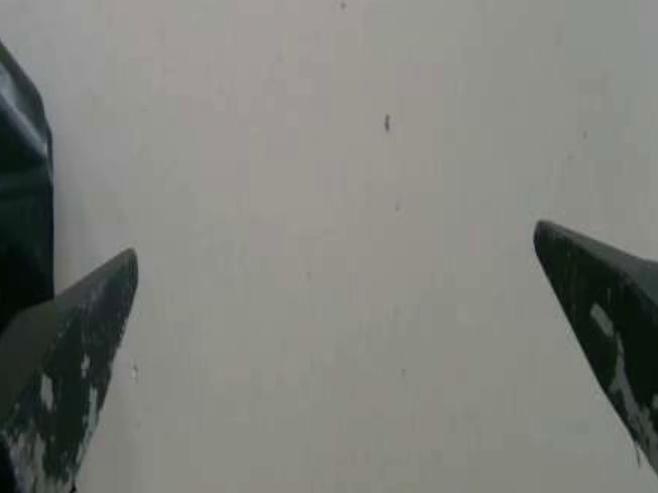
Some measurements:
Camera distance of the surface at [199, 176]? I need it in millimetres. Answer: 405 mm
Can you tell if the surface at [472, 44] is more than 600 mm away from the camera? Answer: no
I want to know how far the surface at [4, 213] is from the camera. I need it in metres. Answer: 0.320 m
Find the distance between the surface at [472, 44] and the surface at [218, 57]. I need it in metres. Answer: 0.224 m
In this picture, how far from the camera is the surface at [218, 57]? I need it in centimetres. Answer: 39.6 cm
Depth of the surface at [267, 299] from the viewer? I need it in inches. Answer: 16.9 in
